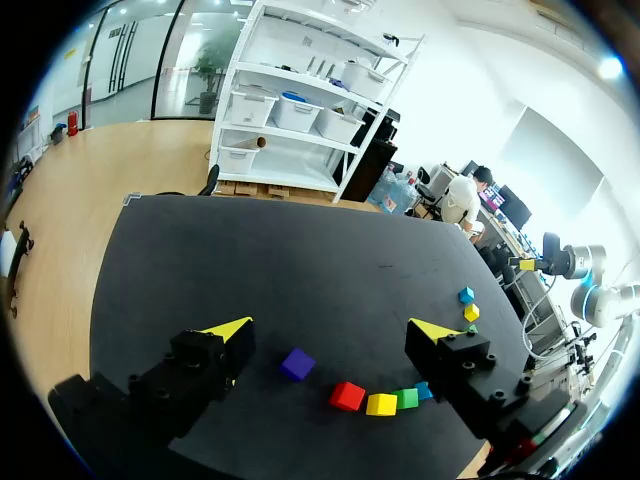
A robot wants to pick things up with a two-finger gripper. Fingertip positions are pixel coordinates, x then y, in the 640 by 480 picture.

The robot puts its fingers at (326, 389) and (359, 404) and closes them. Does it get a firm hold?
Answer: Yes

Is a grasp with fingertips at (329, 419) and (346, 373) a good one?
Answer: Yes

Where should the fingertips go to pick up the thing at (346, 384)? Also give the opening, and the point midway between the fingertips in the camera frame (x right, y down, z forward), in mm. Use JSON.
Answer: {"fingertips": [[327, 421], [364, 380]], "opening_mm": 81, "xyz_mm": [23, 204, 220]}

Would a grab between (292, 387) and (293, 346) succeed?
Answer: Yes

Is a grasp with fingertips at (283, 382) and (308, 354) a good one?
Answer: Yes

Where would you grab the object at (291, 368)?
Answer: [[278, 353], [310, 379]]

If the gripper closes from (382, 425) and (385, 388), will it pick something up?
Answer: Yes

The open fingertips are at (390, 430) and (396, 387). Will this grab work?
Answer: No

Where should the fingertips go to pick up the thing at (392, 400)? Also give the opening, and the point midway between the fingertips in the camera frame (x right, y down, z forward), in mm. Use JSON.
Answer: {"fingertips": [[373, 420], [379, 392]], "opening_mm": 45, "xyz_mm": [66, 224, 225]}

